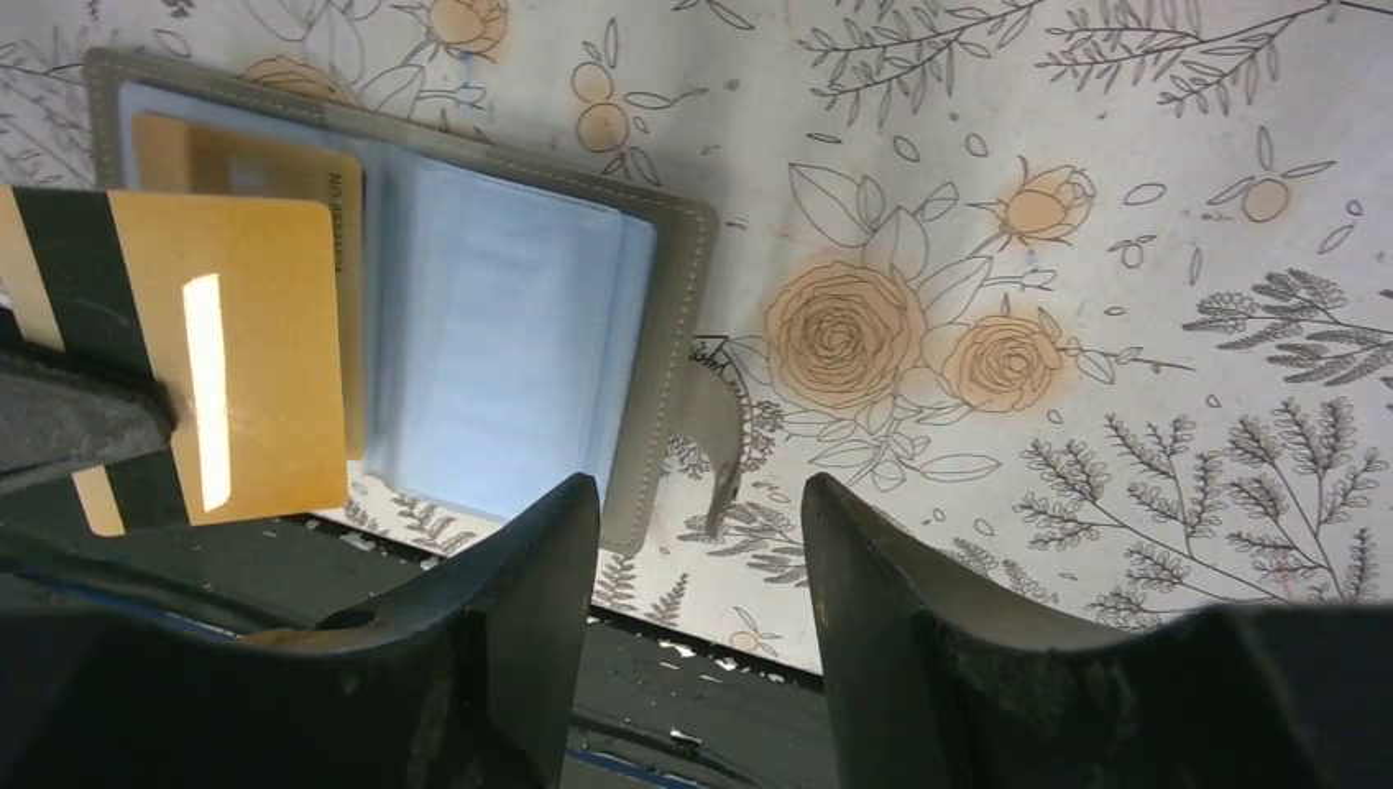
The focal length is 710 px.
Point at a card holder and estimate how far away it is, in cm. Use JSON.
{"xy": [427, 165], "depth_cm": 16.8}
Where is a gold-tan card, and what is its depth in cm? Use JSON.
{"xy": [206, 160], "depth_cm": 16.8}
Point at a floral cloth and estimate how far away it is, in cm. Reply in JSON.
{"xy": [1047, 311], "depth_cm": 17.2}
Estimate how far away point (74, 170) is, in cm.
19.0
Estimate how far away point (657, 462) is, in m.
0.197
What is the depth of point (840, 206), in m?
0.169
